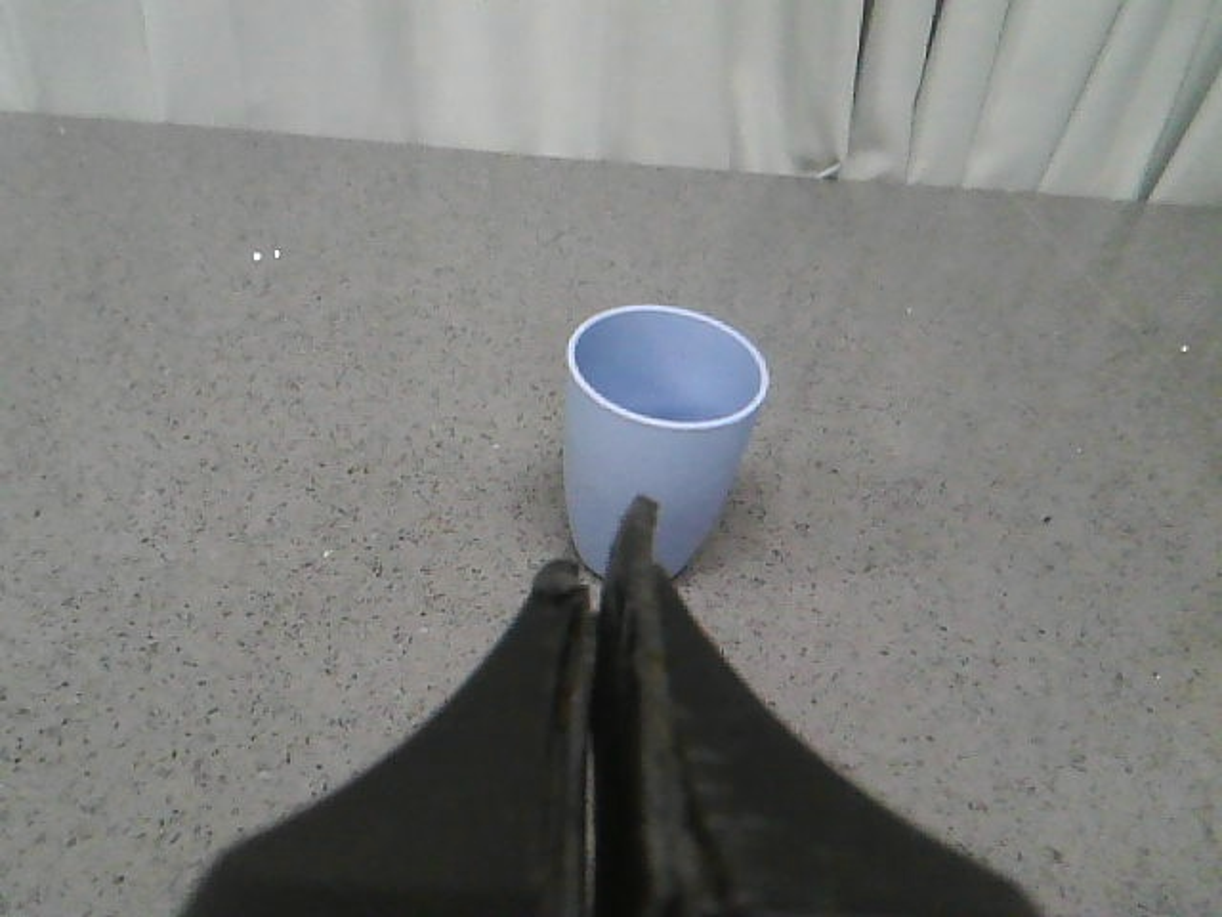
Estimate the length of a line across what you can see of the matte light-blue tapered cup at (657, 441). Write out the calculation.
Actual size ≈ 6.9 cm
Edge pixels: (566, 438), (745, 445)
Size in the image = √((745 − 566)² + (445 − 438)²) = 179 px
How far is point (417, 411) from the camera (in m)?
0.481
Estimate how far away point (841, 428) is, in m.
0.515
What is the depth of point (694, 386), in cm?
40.7
